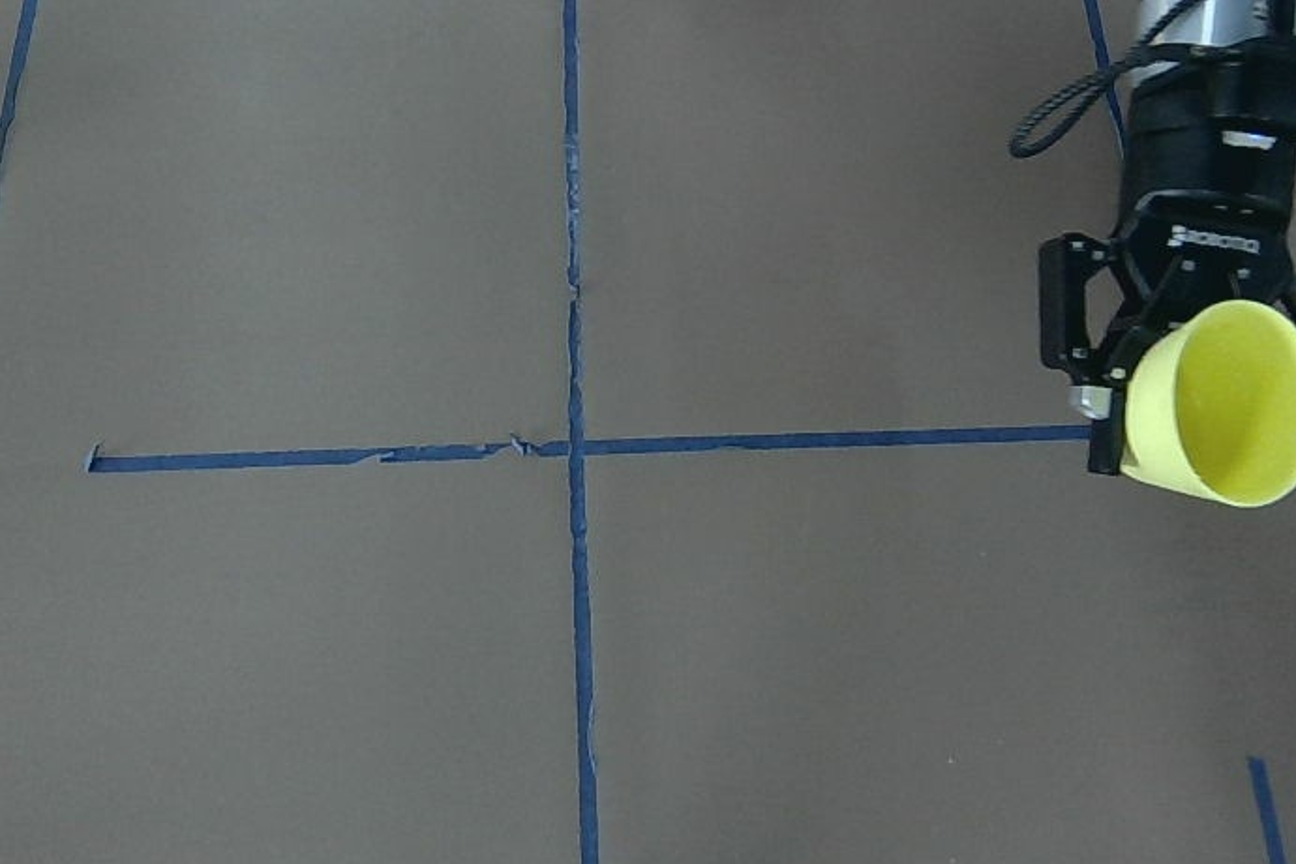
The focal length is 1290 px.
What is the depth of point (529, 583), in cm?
80.1
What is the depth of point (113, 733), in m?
0.75
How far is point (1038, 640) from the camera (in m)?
0.80
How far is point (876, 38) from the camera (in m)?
0.97
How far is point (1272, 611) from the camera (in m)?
0.81
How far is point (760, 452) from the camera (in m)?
0.84
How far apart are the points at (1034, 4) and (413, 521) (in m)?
0.60
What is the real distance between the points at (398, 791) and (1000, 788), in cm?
35.1
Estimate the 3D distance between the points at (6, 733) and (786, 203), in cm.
59.0
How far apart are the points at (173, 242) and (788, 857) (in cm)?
55.9
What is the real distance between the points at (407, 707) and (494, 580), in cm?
8.9
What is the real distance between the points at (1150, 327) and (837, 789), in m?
0.35
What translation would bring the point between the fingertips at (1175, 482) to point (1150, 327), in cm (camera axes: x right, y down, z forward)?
-1.5, -7.0, -1.1
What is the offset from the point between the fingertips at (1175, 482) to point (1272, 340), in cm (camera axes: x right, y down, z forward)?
3.1, -6.5, -2.8
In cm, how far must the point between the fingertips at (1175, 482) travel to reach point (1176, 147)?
14.9
